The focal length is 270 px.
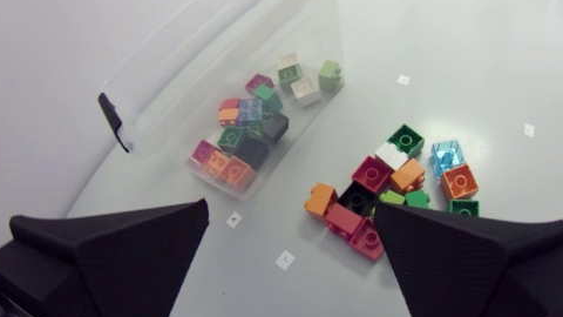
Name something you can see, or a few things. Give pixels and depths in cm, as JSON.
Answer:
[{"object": "container", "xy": [180, 59], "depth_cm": 32.2}, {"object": "sorted bricks", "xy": [260, 123], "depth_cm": 27.1}]

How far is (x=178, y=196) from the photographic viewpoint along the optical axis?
14.51 inches

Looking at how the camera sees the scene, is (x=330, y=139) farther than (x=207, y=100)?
Yes

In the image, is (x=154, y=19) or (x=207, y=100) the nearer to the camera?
(x=207, y=100)

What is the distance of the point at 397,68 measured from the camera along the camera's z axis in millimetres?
349

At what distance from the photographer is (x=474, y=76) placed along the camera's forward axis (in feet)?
0.959

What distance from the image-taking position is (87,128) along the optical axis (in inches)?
17.96

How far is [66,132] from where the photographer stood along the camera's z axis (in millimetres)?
419

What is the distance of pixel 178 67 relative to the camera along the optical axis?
326mm

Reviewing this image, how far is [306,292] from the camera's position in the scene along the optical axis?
0.246m

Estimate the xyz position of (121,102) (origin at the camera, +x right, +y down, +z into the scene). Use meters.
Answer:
(-0.197, -0.065, 0.279)

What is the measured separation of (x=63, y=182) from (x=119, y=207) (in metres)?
0.205

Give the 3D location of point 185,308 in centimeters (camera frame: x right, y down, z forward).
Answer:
(-11.8, 18.6, 27.7)

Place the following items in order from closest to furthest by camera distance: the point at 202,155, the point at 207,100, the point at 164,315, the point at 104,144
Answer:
the point at 164,315 → the point at 207,100 → the point at 202,155 → the point at 104,144

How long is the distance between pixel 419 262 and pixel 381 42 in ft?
1.323

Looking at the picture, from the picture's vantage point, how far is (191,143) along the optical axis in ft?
0.700

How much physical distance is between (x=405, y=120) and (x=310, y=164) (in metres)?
0.132

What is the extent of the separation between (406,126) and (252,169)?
0.181 m
